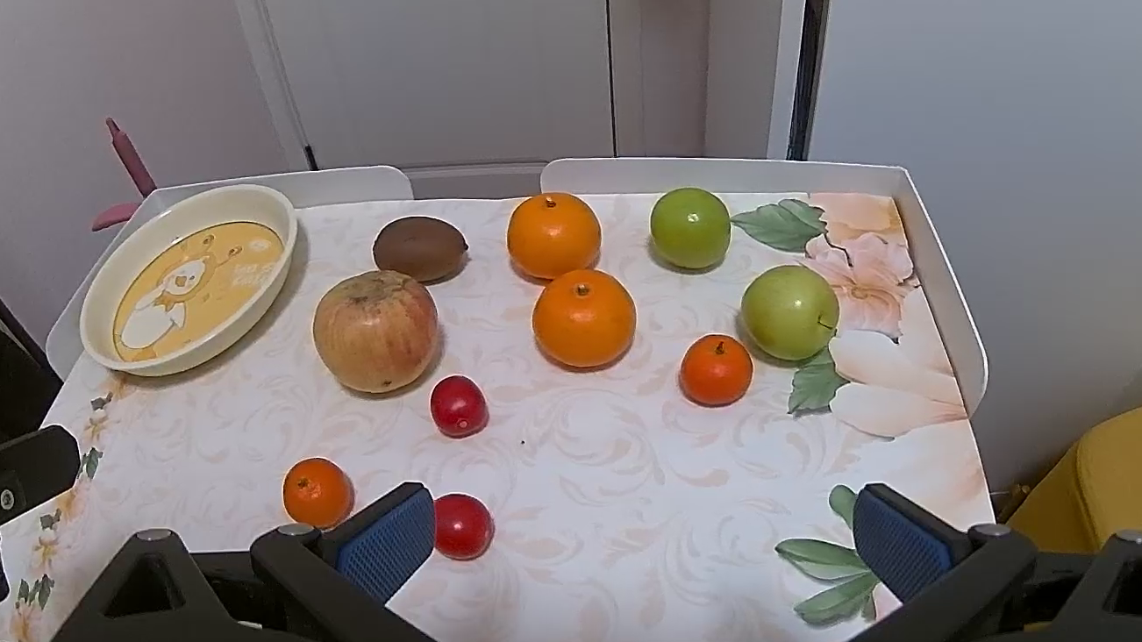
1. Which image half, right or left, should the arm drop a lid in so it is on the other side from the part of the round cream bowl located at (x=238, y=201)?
right
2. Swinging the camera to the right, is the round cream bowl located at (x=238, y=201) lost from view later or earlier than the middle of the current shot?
earlier
